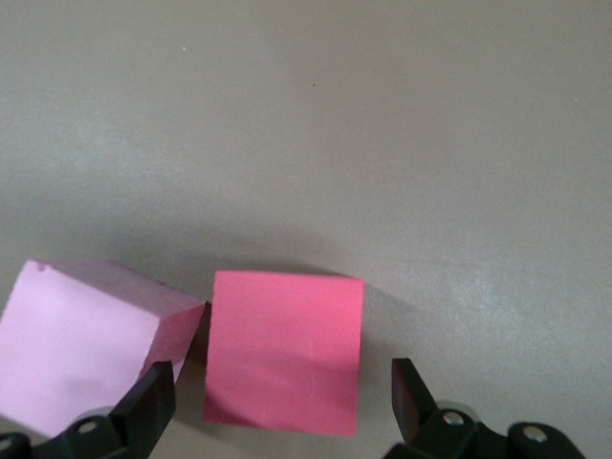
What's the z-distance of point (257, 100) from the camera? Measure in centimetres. 21 cm or so.
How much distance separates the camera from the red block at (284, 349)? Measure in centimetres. Looks like 14 cm.
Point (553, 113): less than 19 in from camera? yes
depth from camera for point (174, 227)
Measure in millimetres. Looks like 209 mm.
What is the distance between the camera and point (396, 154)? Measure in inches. It's 8 in away.
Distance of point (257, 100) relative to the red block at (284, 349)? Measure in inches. Straight line: 6 in.
